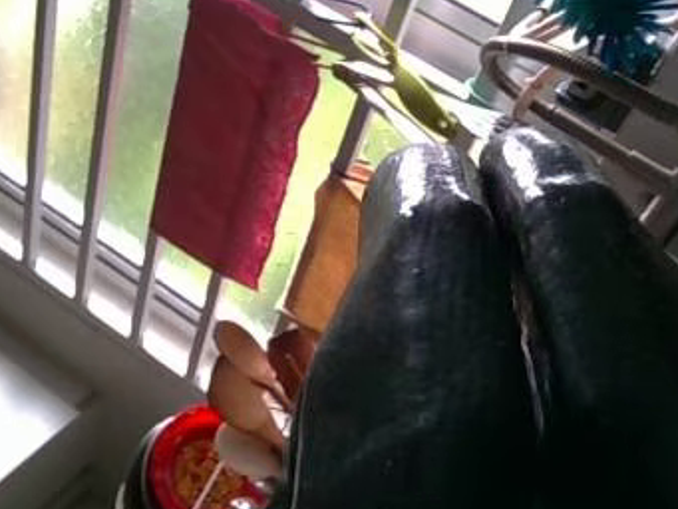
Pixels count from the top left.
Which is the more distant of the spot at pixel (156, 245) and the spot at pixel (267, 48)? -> The spot at pixel (156, 245).
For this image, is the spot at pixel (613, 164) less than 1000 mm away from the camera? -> Yes.
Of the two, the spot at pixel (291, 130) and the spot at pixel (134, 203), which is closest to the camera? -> The spot at pixel (291, 130).
